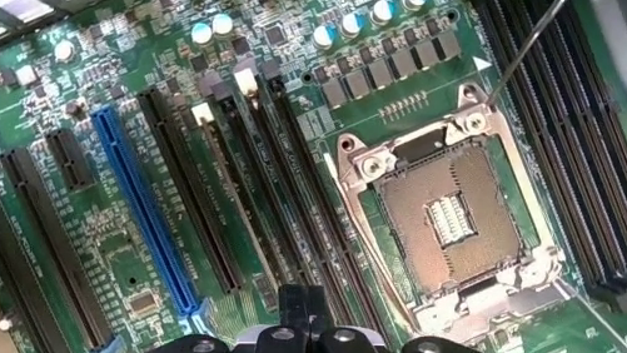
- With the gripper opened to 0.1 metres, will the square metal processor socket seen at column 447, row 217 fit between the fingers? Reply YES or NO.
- YES
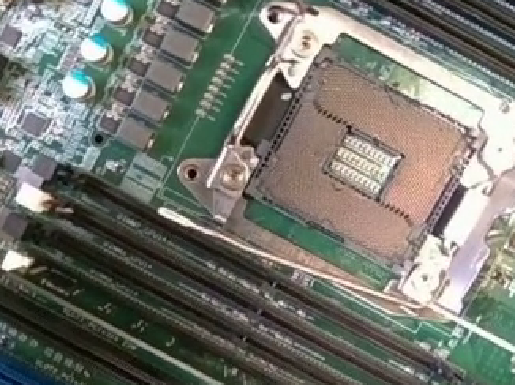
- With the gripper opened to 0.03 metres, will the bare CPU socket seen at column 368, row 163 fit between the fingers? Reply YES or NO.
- NO
